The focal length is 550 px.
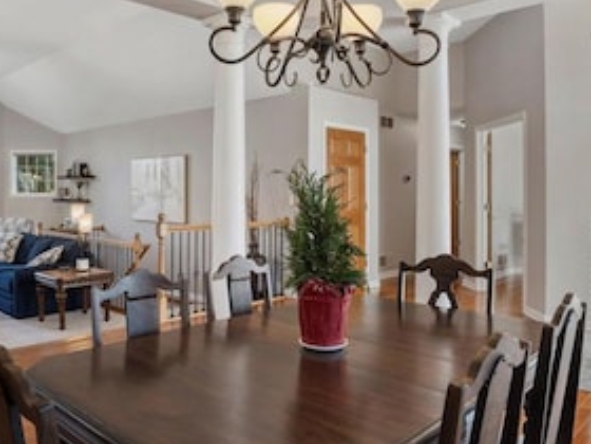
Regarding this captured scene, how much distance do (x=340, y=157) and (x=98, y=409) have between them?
5660mm

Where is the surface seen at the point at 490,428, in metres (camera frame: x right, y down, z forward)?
(0.40, 0.42, 1.21)

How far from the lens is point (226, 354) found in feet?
6.15

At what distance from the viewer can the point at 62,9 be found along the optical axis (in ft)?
17.8

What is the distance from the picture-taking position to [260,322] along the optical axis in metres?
2.36

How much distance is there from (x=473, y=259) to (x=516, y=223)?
198cm

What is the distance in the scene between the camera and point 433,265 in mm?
2793

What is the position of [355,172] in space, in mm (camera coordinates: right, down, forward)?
(749, -658, 7041)

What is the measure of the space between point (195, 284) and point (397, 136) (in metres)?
3.50

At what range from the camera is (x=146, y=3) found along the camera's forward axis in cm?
327

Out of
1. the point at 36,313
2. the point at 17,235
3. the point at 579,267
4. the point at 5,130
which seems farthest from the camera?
the point at 5,130

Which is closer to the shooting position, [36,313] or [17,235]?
[36,313]

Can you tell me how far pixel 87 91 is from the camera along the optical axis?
26.3 feet

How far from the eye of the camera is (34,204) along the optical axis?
1001cm

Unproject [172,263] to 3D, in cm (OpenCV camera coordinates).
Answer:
(-167, 52, 740)

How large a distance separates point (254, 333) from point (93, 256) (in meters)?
5.50

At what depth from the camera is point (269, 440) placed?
48.4 inches

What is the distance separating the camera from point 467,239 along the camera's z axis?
7.01m

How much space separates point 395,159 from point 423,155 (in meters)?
4.23

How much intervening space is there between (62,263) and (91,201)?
3271 millimetres

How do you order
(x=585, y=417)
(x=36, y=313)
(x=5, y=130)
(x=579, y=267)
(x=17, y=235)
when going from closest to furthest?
1. (x=585, y=417)
2. (x=579, y=267)
3. (x=36, y=313)
4. (x=17, y=235)
5. (x=5, y=130)

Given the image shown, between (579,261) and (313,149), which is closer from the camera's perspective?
(579,261)

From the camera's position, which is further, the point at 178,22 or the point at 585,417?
the point at 178,22
